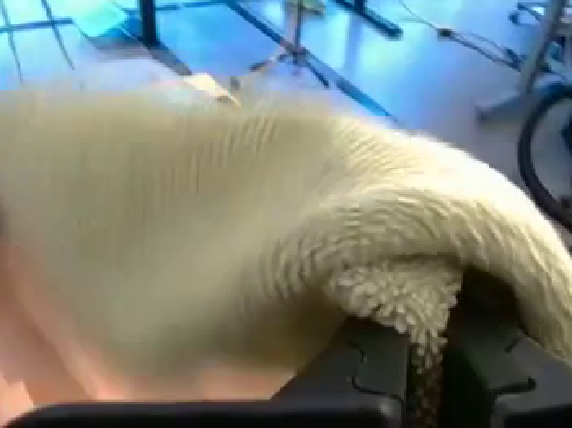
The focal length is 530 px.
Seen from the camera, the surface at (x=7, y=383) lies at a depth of 499 millimeters.
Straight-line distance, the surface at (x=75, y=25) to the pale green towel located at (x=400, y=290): 3075 millimeters.
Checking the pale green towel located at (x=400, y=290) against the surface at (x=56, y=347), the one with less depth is the pale green towel located at (x=400, y=290).
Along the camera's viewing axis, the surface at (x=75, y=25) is 2803 millimeters out.
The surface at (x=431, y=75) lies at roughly 2874 millimeters from the camera.
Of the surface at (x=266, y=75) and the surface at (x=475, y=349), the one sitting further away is the surface at (x=266, y=75).
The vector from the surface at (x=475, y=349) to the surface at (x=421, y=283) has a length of 18 millimeters.
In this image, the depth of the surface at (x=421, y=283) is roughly 84 millimeters.
